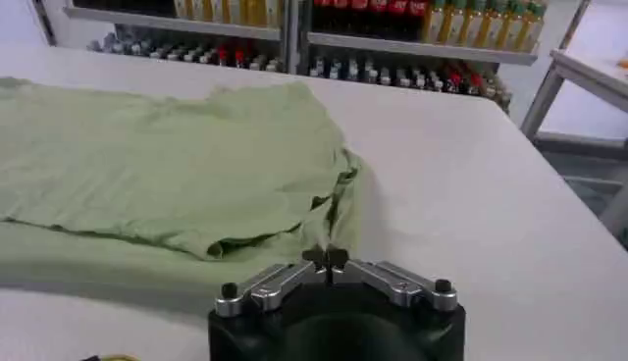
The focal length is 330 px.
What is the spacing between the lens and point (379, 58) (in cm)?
110.8

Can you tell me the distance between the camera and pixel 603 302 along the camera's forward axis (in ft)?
1.051

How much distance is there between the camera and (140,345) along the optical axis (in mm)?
262

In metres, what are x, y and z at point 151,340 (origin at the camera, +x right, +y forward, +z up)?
(-0.138, 0.266, -0.127)

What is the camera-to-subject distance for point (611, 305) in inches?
12.46

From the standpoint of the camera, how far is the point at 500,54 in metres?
1.040

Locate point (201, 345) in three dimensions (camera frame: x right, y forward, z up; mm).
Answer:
(-95, 263, -129)

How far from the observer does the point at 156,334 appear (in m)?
0.271

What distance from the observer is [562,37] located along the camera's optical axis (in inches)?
54.15

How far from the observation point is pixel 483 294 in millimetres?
323

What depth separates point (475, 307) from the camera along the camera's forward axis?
30.8 cm
